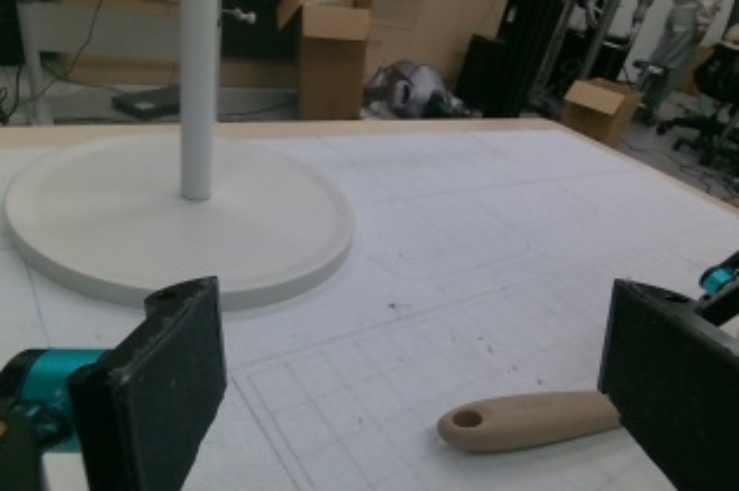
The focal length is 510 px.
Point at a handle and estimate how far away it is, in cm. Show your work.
Position in the image: (518, 421)
Edges: (525, 394), (531, 446)
Size in pixels = sqrt((531 - 525)^2 + (446 - 394)^2) = 52 px
Real size: about 2.2 cm
Depth = focal length * real size / size in pixels = 510 * 2.2 / 52 = 21.6 cm
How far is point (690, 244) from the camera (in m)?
0.468
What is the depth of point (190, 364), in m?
0.082
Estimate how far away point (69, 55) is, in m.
2.299
